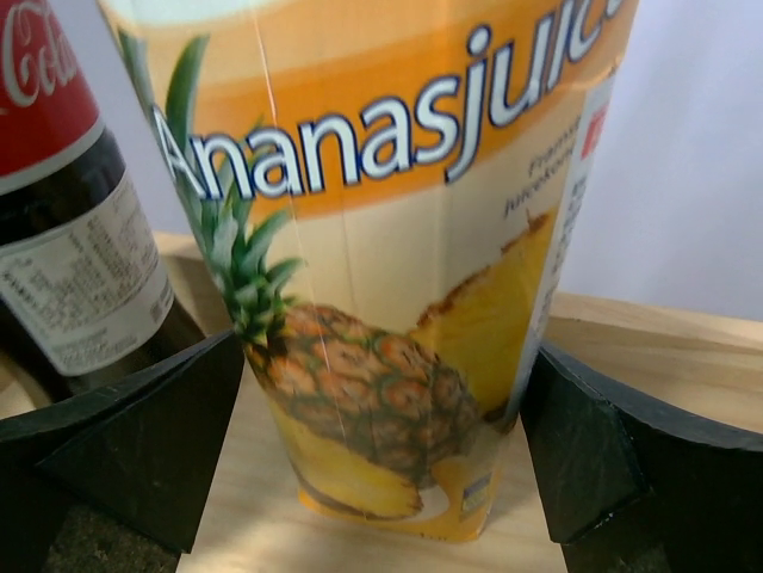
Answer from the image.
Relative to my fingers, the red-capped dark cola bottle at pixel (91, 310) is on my left.
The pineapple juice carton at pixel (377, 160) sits 0.098 meters from the gripper's fingertips.
